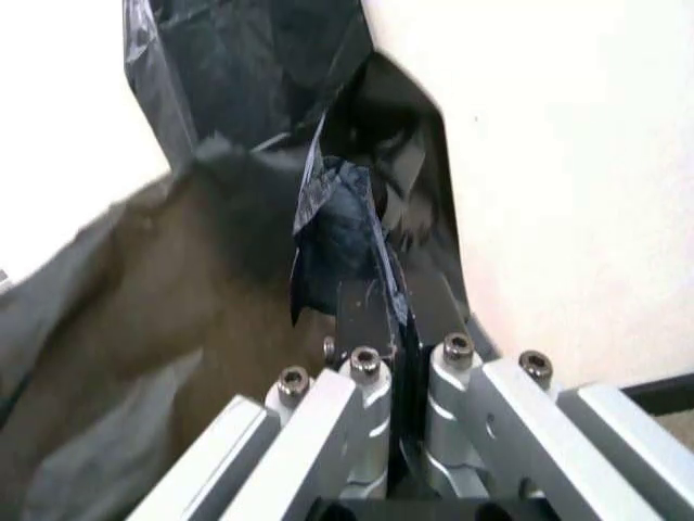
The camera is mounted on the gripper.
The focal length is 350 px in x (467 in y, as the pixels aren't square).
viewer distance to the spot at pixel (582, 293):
486 millimetres.
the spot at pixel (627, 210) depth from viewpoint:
433 millimetres.
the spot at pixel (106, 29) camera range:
416 millimetres.
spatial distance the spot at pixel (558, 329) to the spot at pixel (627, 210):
152 millimetres.
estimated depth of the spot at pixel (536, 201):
443 millimetres.
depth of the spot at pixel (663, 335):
497 millimetres.
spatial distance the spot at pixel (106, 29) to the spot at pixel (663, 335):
798 millimetres.
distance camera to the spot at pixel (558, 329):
514 millimetres.
